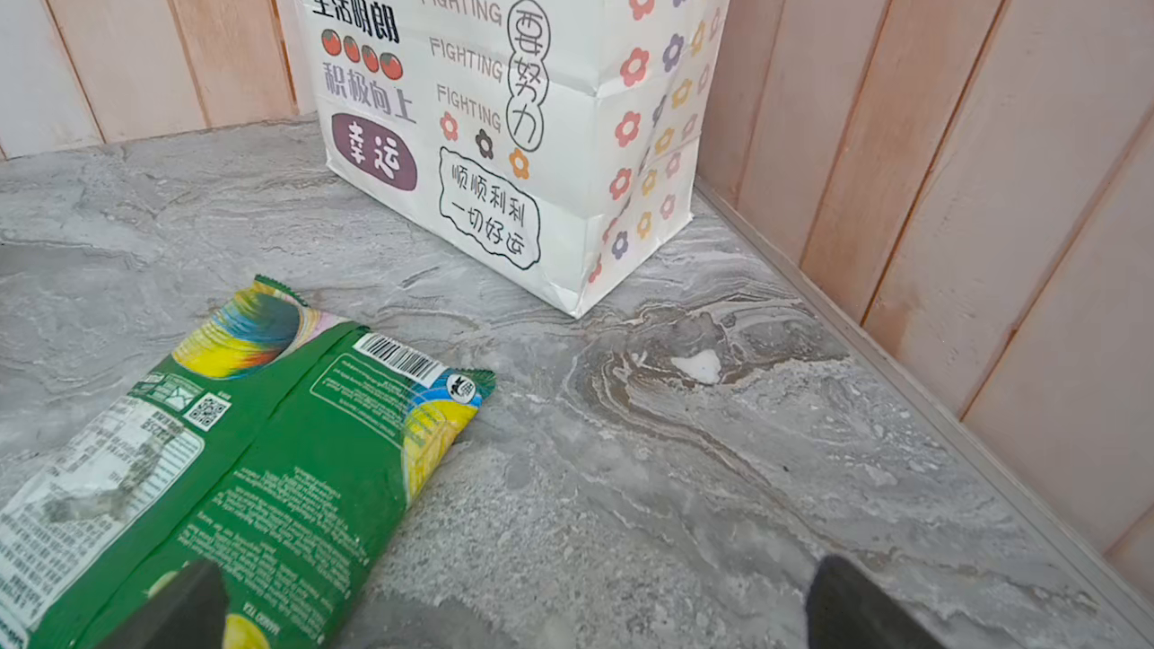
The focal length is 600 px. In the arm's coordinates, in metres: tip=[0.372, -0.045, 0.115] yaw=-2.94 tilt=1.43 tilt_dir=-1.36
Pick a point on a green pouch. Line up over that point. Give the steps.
Green pouch: pixel (271, 447)
Going straight down, the gripper lands: below the picture
Offset right in the picture: about -0.092 m
Offset up in the picture: about 0.086 m
Picture right, in the arm's axes = (cos(yaw), sin(yaw)) = (cos(-2.94), sin(-2.94)) = (-0.980, -0.200)
Picture up, in the arm's axes = (-sin(yaw), cos(yaw)) = (0.200, -0.980)
Move = offset right * picture right + offset up * picture up = -0.092 * (-0.980, -0.200) + 0.086 * (0.200, -0.980) = (0.107, -0.066) m
Target = tip + move = (0.372, -0.045) + (0.107, -0.066) = (0.479, -0.111) m
Distance to move = sqrt(0.107^2 + (-0.066)^2) = 0.126 m
Lined up to begin with (within 0.02 m)? 0.126 >= 0.02, so no
